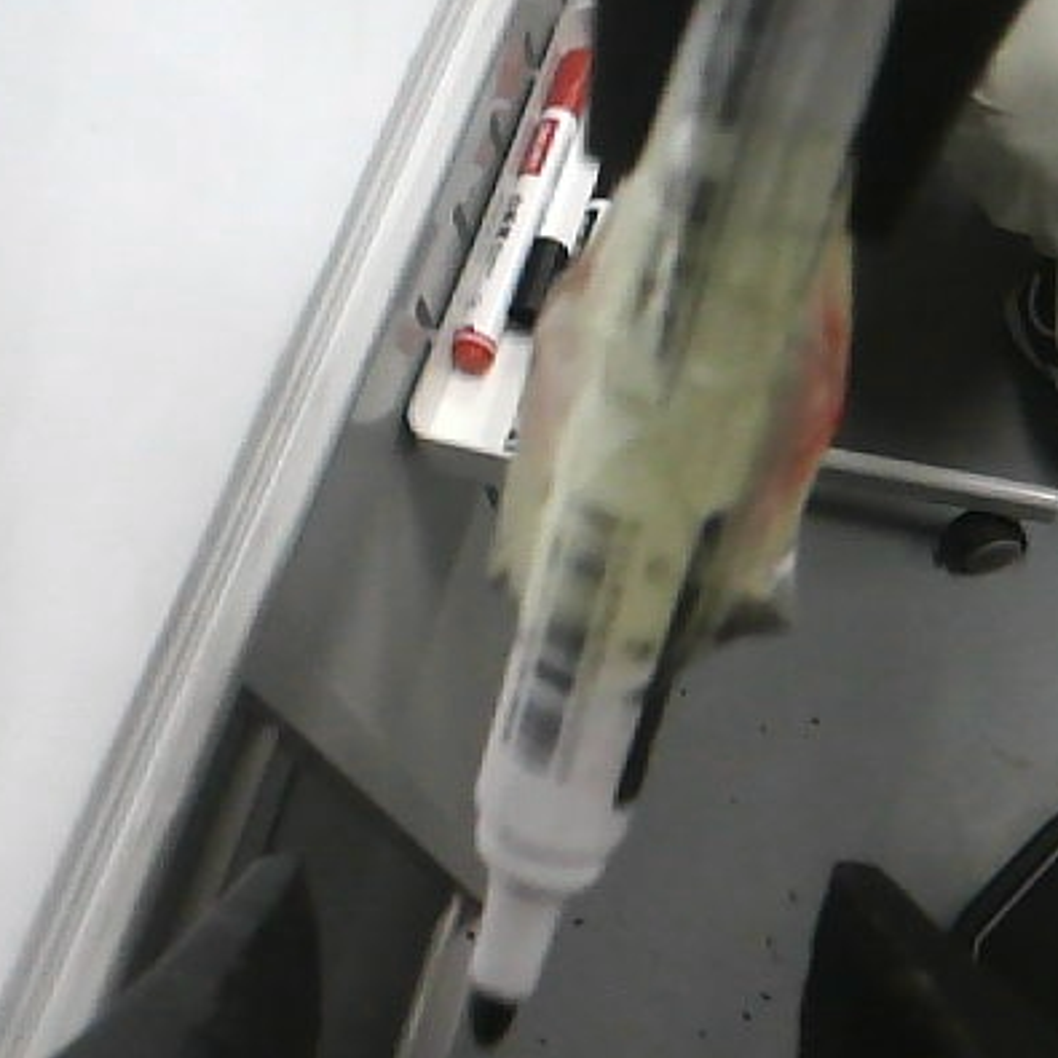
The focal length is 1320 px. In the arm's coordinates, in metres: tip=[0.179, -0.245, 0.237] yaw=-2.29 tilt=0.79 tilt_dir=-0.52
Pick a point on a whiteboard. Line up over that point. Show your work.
Whiteboard: at (22, 223)
Where the gripper would land: (568, 962)
Error right in the image ≈ -0.119 m
Error up in the image ≈ 0.145 m
Image right, in the arm's axes = (cos(yaw), sin(yaw)) = (cos(-2.29), sin(-2.29)) = (-0.659, -0.752)
Image up, in the arm's axes = (-sin(yaw), cos(yaw)) = (0.752, -0.659)
Move = error right * image right + error up * image up = -0.119 * (-0.659, -0.752) + 0.145 * (0.752, -0.659) = (0.187, -0.006) m
New position = tip + move = (0.179, -0.245) + (0.187, -0.006) = (0.366, -0.251) m
Distance to move = sqrt(0.187^2 + (-0.006)^2) = 0.187 m
Lined up to begin with (within 0.02 m)? 0.187 >= 0.02, so no
